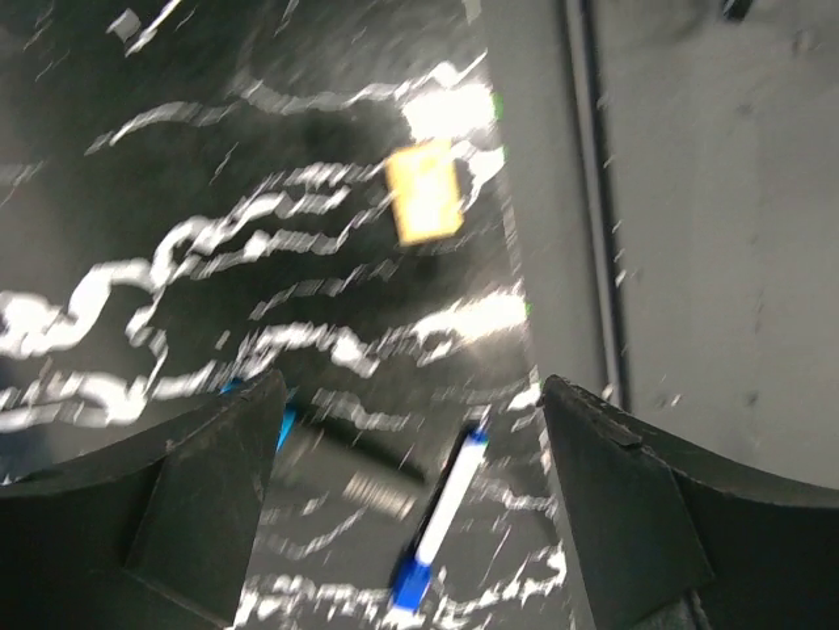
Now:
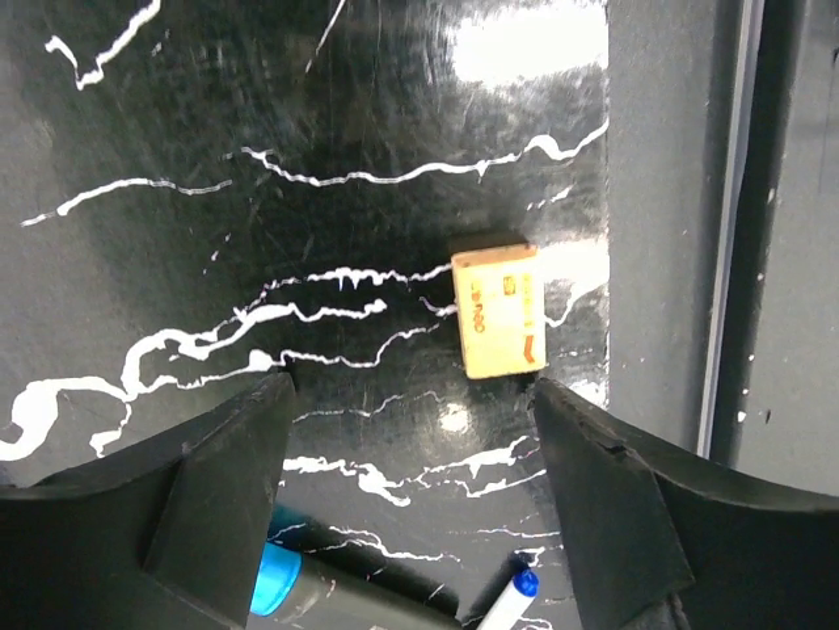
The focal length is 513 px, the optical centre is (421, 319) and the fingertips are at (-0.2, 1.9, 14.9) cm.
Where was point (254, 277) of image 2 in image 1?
[248, 183]
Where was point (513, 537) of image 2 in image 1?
[462, 400]
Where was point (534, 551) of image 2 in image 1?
[481, 414]
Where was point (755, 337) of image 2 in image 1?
[618, 208]
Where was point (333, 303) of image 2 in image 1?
[302, 203]
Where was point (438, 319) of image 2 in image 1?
[379, 209]
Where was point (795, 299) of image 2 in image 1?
[639, 178]
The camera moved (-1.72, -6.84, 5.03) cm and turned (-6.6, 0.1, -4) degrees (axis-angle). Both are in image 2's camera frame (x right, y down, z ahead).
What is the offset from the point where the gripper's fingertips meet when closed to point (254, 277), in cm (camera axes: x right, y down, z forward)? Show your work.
In image 1: (248, 183)
Lens distortion: small
With the camera's turn undone = (248, 183) rotated by (6.6, -0.1, 4) degrees = (252, 105)
Parallax in y = 105 - 277 = -172 px
Pixels from centre = 105 - 319 = -214 px
Depth = (focal length × move down - pixels from centre × move ahead) / parallax = (513 × (-6.84) - (-214) × 5.03) / (-172) = (-3508.92 - (-1076.42)) / (-172) = -2432.5 / (-172) = 14.1 cm
Right of the camera = (x - centre x) × depth / focal length = (254 - 421) × 14.1 / 513 = -4.6 cm
Down from the camera = (y - centre y) × depth / focal length = (277 - 319) × 14.1 / 513 = -1.2 cm
Offset = (right, down, depth) - fingertips = (-4.6, -1.2, 14.1) - (-0.2, 1.9, 14.9) = (-4.4, -3.1, -0.8) cm
Would closing now pinch that exact spot? no
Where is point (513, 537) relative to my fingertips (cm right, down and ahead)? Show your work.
In image 1: (462, 400)
Lens distortion: small
With the camera's turn undone = (462, 400) rotated by (6.6, -0.1, 4) degrees = (457, 343)
Parallax in y = 343 - 537 = -194 px
Pixels from centre = 343 - 319 = 24 px
Depth = (focal length × move down - pixels from centre × move ahead) / parallax = (513 × (-6.84) - 24 × 5.03) / (-194) = (-3508.92 - 120.72) / (-194) = -3629.64 / (-194) = 18.7 cm
Right of the camera = (x - centre x) × depth / focal length = (513 - 421) × 18.7 / 513 = 3.4 cm
Down from the camera = (y - centre y) × depth / focal length = (537 - 319) × 18.7 / 513 = 7.9 cm
Offset = (right, down, depth) - fingertips = (3.4, 7.9, 18.7) - (-0.2, 1.9, 14.9) = (3.6, 6.0, 3.8) cm
Would closing now pinch that exact spot? no
